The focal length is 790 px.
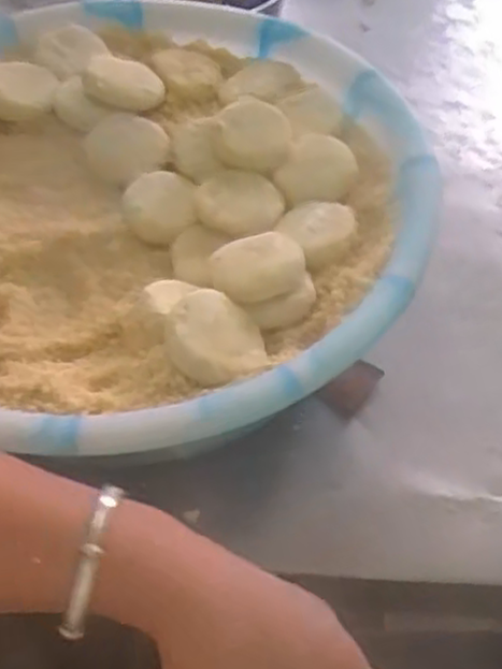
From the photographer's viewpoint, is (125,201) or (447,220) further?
(447,220)

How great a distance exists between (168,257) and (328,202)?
0.115 metres

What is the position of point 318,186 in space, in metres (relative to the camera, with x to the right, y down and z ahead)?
(0.047, -0.103, 0.541)

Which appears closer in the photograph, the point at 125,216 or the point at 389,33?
the point at 125,216

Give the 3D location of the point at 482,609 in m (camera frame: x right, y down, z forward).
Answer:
(0.143, 0.169, 0.490)

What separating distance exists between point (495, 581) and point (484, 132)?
16.76 inches

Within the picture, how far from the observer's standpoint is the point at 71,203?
552 millimetres

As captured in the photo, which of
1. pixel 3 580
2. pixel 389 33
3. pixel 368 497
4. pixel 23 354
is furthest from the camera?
pixel 389 33

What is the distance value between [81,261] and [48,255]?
0.020 meters

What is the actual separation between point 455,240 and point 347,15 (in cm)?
31.3

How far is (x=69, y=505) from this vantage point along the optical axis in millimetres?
340

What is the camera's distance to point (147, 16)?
649 millimetres

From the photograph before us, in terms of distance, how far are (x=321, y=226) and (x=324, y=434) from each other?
0.146m

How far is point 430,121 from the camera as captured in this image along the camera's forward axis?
0.724 metres

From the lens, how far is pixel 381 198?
1.750 feet

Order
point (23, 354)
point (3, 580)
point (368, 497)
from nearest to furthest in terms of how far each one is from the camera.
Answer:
point (3, 580)
point (23, 354)
point (368, 497)

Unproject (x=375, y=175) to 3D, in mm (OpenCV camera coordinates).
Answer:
(88, -112, 547)

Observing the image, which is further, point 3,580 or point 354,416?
point 354,416

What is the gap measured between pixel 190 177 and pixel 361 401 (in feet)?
0.652

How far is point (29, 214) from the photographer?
1.763ft

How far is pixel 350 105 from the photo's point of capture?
0.587 meters

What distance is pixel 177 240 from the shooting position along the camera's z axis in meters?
0.529

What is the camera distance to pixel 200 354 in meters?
0.436
